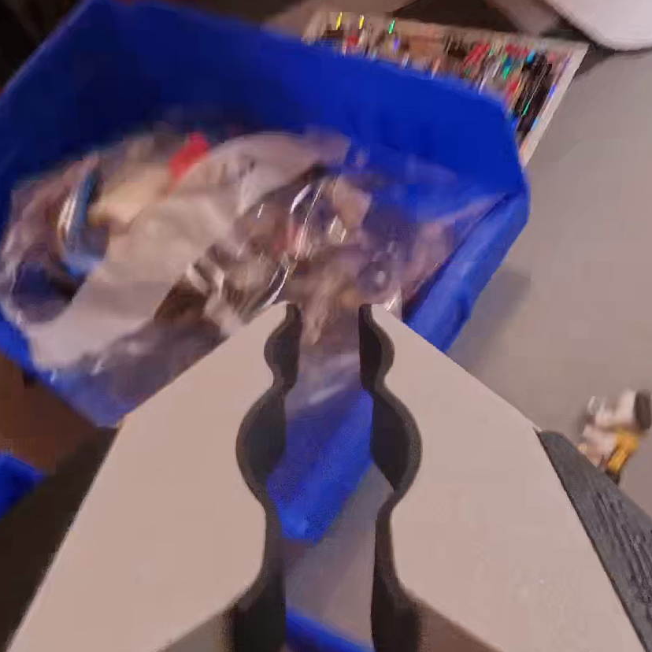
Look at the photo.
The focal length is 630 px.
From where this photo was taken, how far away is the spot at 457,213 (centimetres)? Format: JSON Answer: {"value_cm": 29.2}
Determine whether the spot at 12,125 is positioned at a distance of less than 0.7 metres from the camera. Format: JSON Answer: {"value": true}
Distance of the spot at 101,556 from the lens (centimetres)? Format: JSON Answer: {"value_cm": 7.4}
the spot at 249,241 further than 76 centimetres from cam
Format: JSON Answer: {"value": false}
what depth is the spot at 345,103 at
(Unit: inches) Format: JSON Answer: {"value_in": 13.6}
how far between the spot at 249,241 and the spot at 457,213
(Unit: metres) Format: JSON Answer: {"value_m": 0.105}
